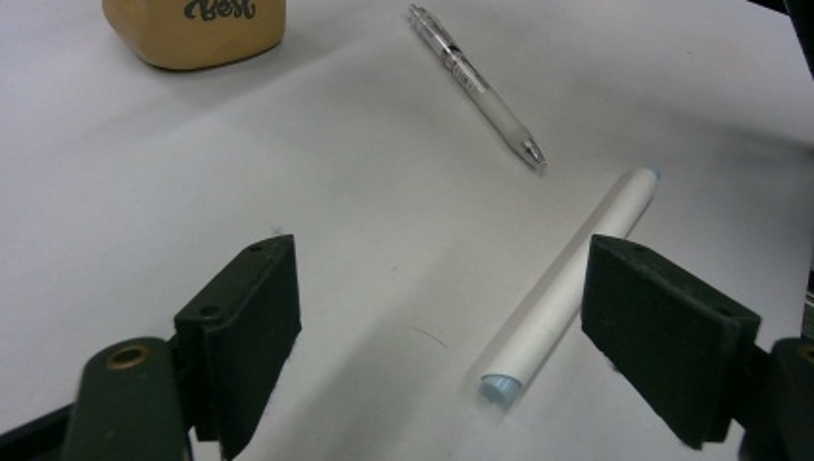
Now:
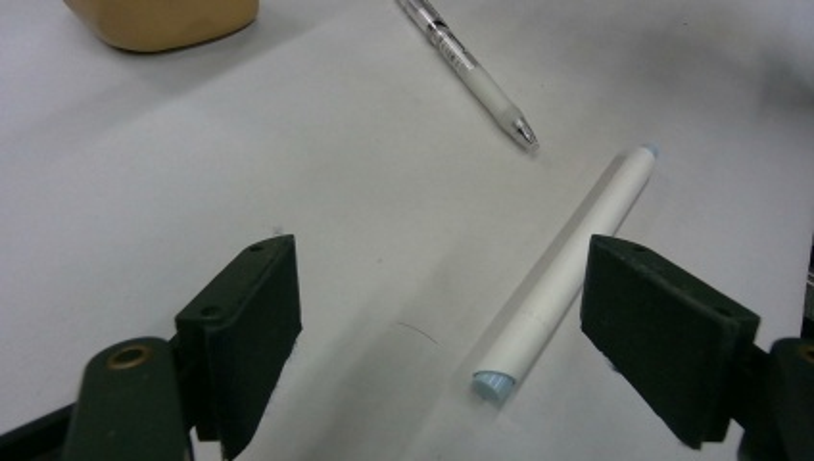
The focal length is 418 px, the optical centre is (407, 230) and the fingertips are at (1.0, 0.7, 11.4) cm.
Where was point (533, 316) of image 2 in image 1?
[540, 324]
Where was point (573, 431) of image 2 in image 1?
[576, 434]
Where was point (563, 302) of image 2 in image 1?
[569, 312]
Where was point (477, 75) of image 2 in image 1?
[488, 98]
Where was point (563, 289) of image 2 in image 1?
[569, 300]
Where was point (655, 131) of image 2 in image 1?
[658, 154]
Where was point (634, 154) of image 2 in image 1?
[638, 175]
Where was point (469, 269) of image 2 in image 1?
[478, 279]
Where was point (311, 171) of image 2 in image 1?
[329, 183]
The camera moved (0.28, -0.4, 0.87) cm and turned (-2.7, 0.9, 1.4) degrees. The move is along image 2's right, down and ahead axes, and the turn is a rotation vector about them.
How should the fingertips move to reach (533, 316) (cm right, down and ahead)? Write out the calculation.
Same point in image 1: (540, 324)
Lens distortion: small
Without the rotation = (540, 324) rotated by (2.7, -0.9, -1.4) degrees = (534, 300)
Shift in y = 300 − 316 = -16 px
Pixels from centre = 300 − 230 = 70 px
Depth = (focal length × move down − pixels from centre × move ahead) ÷ shift = (418 × (-0.4) − 70 × 0.87) ÷ (-16) = (-167.2 − 60.9) ÷ (-16) = -228.1 ÷ (-16) = 14.3 cm
Right of the camera = (x − centre x) × depth ÷ focal length = (533 − 407) × 14.3 ÷ 418 = 4.3 cm
Down from the camera = (y − centre y) × depth ÷ focal length = (316 − 230) × 14.3 ÷ 418 = 2.9 cm
From the fingertips = (right, down, depth) − fingertips = (4.3, 2.9, 14.3) − (1.0, 0.7, 11.4) = (3.3, 2.2, 2.9) cm
Is that point where the fingertips would close? no
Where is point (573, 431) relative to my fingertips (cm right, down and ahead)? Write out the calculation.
Same point in image 1: (576, 434)
Lens distortion: small
Without the rotation = (576, 434) rotated by (2.7, -0.9, -1.4) degrees = (569, 405)
Shift in y = 405 − 431 = -26 px
Pixels from centre = 405 − 230 = 175 px
Depth = (focal length × move down − pixels from centre × move ahead) ÷ shift = (418 × (-0.4) − 175 × 0.87) ÷ (-26) = (-167.2 − 152.25) ÷ (-26) = -319.45 ÷ (-26) = 12.3 cm
Right of the camera = (x − centre x) × depth ÷ focal length = (573 − 407) × 12.3 ÷ 418 = 4.9 cm
Down from the camera = (y − centre y) × depth ÷ focal length = (431 − 230) × 12.3 ÷ 418 = 5.9 cm
From the fingertips = (right, down, depth) − fingertips = (4.9, 5.9, 12.3) − (1.0, 0.7, 11.4) = (3.9, 5.2, 0.9) cm
Is that point where the fingertips would close? no
